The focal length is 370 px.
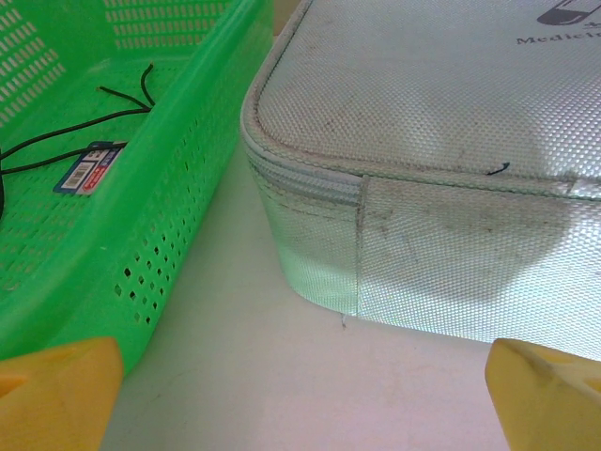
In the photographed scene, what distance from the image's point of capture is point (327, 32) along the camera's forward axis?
167mm

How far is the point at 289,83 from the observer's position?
140 millimetres

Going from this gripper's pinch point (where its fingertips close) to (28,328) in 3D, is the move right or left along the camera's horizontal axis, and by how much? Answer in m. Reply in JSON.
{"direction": "left", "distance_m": 0.067}

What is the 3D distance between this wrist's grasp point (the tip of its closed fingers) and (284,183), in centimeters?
5.3

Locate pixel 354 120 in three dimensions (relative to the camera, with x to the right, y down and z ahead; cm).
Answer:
(1.8, -3.4, 12.0)

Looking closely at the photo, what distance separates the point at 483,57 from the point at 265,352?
0.151m

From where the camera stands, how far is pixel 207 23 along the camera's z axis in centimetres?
32.6

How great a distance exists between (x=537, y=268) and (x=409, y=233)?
39 millimetres

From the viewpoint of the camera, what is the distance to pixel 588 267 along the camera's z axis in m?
0.105

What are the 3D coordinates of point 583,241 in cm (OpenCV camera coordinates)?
(7.7, 0.4, 9.8)

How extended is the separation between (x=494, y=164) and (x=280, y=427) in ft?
0.407

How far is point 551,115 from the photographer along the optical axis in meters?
0.111

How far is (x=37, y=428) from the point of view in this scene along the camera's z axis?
0.067 metres

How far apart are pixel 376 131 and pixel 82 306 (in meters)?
0.103

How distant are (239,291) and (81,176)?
0.158m

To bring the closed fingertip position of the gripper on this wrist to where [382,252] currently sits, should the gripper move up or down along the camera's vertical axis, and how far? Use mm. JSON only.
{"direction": "up", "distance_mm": 25}

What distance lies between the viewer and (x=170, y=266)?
167 mm

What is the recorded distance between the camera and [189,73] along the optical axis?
0.518ft

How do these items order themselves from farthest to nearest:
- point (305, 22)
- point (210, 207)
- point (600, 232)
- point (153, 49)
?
point (153, 49), point (210, 207), point (305, 22), point (600, 232)

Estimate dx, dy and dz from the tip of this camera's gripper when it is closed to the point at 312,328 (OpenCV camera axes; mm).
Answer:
(5, 14, 78)

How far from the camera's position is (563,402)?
0.069m

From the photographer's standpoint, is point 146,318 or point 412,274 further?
point 146,318

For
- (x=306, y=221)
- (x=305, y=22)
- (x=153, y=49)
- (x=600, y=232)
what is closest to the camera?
(x=600, y=232)

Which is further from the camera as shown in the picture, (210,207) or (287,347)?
(210,207)

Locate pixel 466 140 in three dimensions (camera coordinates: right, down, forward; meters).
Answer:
(0.049, -0.025, 0.108)

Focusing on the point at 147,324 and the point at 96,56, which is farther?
the point at 96,56

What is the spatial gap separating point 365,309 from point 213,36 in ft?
0.481
